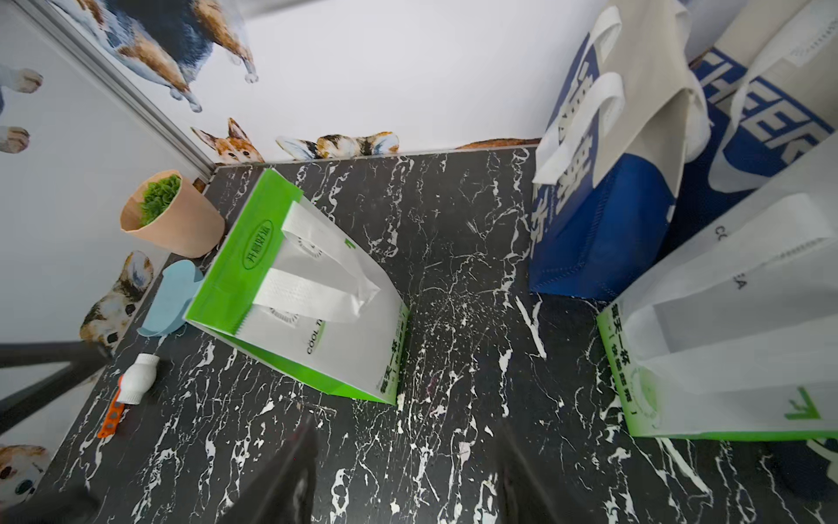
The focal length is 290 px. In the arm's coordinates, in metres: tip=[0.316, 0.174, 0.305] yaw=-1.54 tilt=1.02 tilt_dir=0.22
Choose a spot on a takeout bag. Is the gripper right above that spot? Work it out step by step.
Takeout bag: at (720, 332)
Where the gripper would land: (480, 445)
Gap right in the image ≈ 0.163 m
Gap up in the image ≈ 0.055 m
Image right, in the arm's axes = (cos(yaw), sin(yaw)) = (cos(-1.54), sin(-1.54)) = (0.031, -1.000)
Image up, in the arm's axes = (-sin(yaw), cos(yaw)) = (1.000, 0.031)
Move = gap right * image right + gap up * image up = 0.163 * (0.031, -1.000) + 0.055 * (1.000, 0.031) = (0.060, -0.161) m
New position = tip + move = (0.316, 0.174) + (0.060, -0.161) = (0.376, 0.013) m
Distance to move = sqrt(0.060^2 + (-0.161)^2) = 0.172 m
Lined up (within 0.02 m)? 0.172 >= 0.02, so no
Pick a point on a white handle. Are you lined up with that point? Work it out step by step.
White handle: at (292, 293)
Where the gripper would land: (480, 445)
Gap right in the image ≈ -0.103 m
Gap up in the image ≈ 0.084 m
Image right, in the arm's axes = (cos(yaw), sin(yaw)) = (cos(-1.54), sin(-1.54)) = (0.031, -1.000)
Image up, in the arm's axes = (-sin(yaw), cos(yaw)) = (1.000, 0.031)
Move = gap right * image right + gap up * image up = -0.103 * (0.031, -1.000) + 0.084 * (1.000, 0.031) = (0.081, 0.106) m
New position = tip + move = (0.316, 0.174) + (0.081, 0.106) = (0.397, 0.280) m
Distance to move = sqrt(0.081^2 + 0.106^2) = 0.133 m
Lined up (within 0.02 m)? 0.133 >= 0.02, so no
